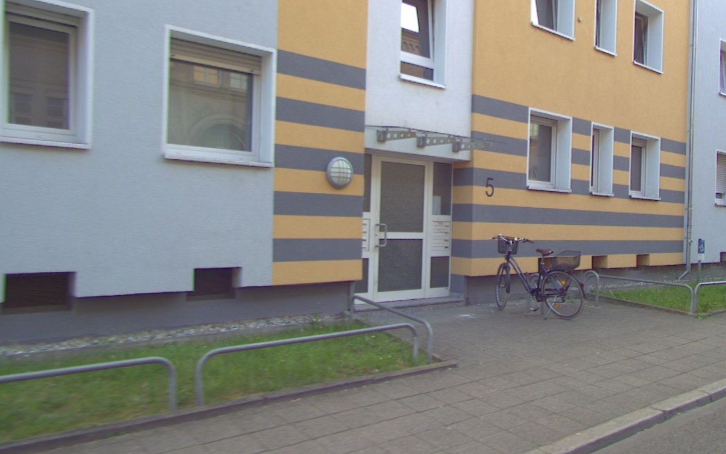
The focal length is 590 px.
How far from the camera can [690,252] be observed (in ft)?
43.4

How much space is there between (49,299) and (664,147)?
473 inches

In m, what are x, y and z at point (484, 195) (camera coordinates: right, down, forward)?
(1.97, -0.48, 9.30)

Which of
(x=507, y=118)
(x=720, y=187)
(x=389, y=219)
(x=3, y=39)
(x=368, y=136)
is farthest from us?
(x=720, y=187)

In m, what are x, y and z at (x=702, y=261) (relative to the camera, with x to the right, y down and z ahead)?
(7.81, 0.77, 12.70)

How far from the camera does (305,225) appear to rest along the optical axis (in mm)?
7493

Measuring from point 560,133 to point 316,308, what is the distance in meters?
5.95

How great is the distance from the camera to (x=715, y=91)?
13787 millimetres

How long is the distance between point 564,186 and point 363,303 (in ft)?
15.4

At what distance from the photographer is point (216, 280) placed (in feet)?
23.5

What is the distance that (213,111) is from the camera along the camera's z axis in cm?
738

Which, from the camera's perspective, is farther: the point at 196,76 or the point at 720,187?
the point at 720,187

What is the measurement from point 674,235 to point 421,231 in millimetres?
7326

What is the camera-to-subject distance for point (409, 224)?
29.4 feet

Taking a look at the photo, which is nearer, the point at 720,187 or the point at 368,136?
the point at 368,136

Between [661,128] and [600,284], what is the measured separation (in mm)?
4048

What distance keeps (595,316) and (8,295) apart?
278 inches

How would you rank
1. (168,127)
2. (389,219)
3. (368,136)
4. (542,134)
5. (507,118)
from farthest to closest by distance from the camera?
1. (542,134)
2. (507,118)
3. (389,219)
4. (368,136)
5. (168,127)

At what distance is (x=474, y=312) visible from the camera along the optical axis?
28.2ft

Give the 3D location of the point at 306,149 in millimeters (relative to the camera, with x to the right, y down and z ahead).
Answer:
(-688, -931, 7446)

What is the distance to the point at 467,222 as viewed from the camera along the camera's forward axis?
9269 millimetres

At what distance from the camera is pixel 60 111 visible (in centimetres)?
633
